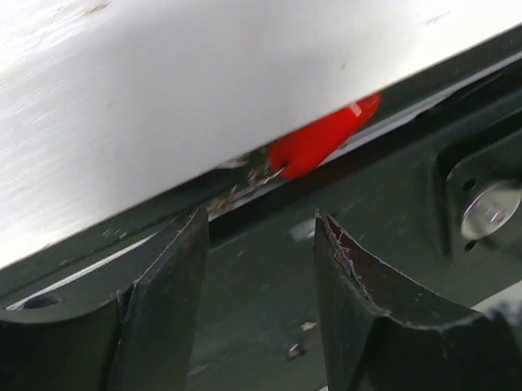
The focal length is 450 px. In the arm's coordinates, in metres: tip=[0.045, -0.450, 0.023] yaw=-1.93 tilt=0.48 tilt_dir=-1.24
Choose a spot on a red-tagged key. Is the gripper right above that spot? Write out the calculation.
Red-tagged key: at (297, 152)
Where the gripper would land: (244, 193)
Error right in the image ~ 0.019 m
Error up in the image ~ 0.015 m
Image right, in the arm's axes = (cos(yaw), sin(yaw)) = (cos(-1.93), sin(-1.93)) = (-0.352, -0.936)
Image up, in the arm's axes = (-sin(yaw), cos(yaw)) = (0.936, -0.352)
Move = error right * image right + error up * image up = 0.019 * (-0.352, -0.936) + 0.015 * (0.936, -0.352) = (0.007, -0.023) m
New position = tip + move = (0.045, -0.450) + (0.007, -0.023) = (0.052, -0.473) m
Distance to move = sqrt(0.007**2 + (-0.023)**2) = 0.024 m
Lined up (within 0.02 m)? 0.024 >= 0.02, so no
